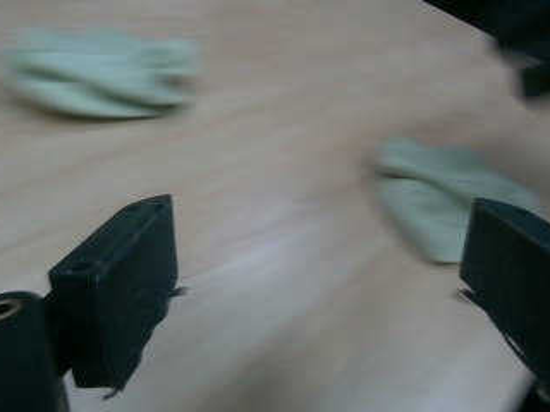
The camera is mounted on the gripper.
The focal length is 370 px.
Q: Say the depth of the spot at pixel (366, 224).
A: ~195 mm
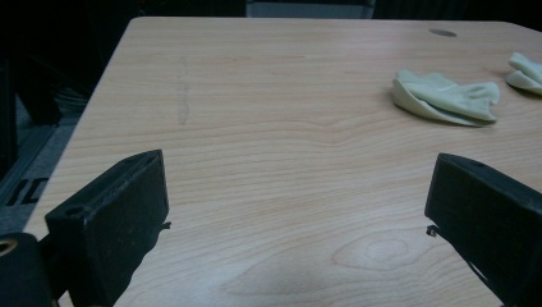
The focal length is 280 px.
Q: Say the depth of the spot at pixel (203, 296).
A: ~125 mm
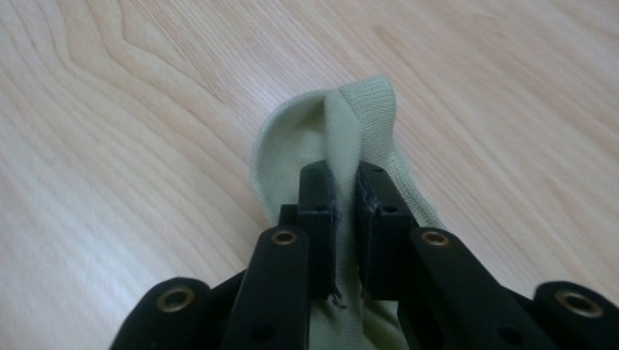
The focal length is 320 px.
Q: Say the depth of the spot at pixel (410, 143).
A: ~149 mm
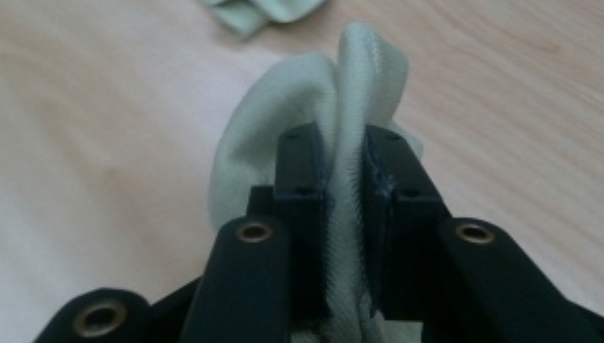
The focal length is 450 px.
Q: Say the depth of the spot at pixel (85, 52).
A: ~220 mm
